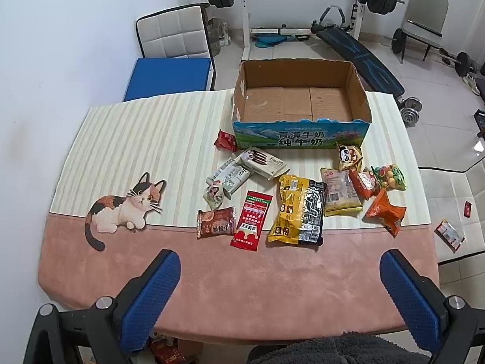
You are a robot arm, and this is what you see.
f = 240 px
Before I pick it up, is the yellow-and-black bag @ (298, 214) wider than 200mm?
No.
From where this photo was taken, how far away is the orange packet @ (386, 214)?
Close to 45.9cm.
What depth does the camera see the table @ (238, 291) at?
Somewhere near 40.7cm.
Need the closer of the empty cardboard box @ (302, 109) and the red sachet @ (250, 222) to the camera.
The red sachet, by the look of it.
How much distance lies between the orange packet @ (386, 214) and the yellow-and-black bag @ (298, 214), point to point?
Looks like 18.5cm.
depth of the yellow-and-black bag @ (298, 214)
The yellow-and-black bag @ (298, 214) sits about 46.0cm away.
